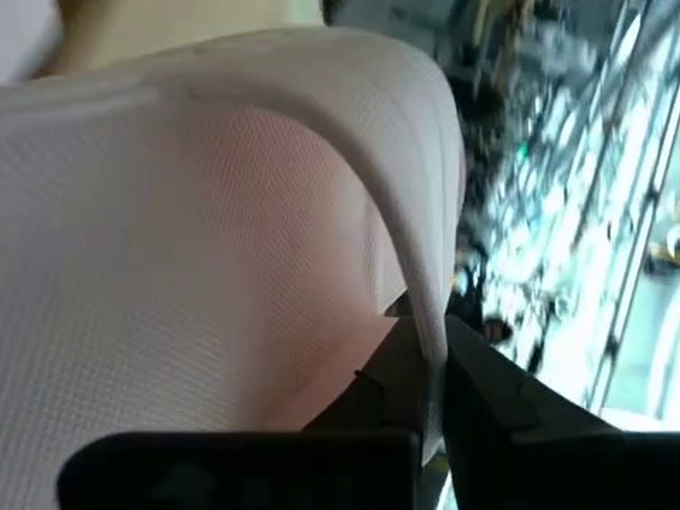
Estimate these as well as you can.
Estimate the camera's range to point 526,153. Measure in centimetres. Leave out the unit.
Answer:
358
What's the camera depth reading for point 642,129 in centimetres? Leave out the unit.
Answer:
340
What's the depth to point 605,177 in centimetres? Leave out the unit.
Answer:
346
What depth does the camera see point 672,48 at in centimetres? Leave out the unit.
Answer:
336
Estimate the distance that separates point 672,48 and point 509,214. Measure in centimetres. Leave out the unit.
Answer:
182
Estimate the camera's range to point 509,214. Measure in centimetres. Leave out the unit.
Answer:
359
